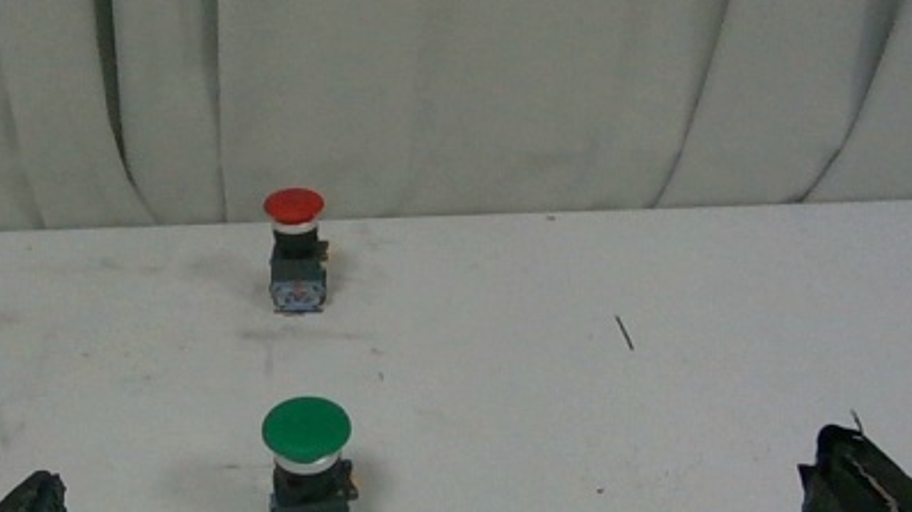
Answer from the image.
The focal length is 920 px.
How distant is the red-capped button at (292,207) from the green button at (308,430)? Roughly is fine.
Just about 21 cm.
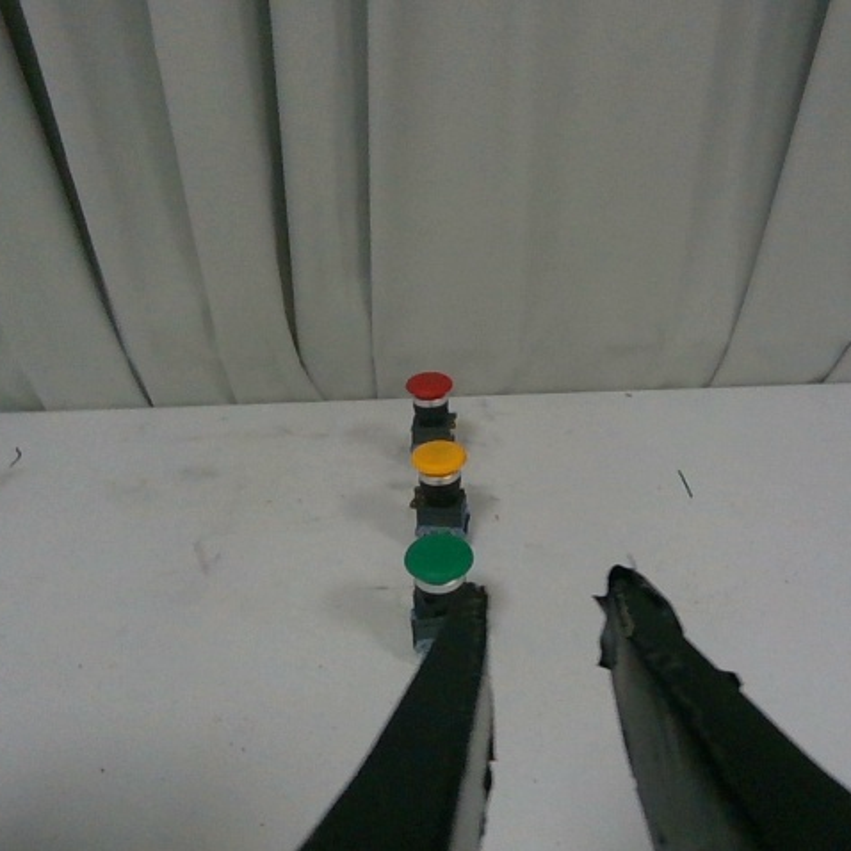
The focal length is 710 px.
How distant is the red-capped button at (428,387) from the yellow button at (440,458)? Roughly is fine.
Just about 11 cm.
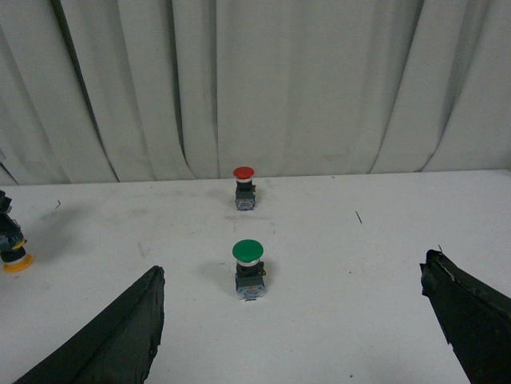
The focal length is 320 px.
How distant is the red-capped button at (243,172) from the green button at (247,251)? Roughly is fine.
Just about 22 cm.
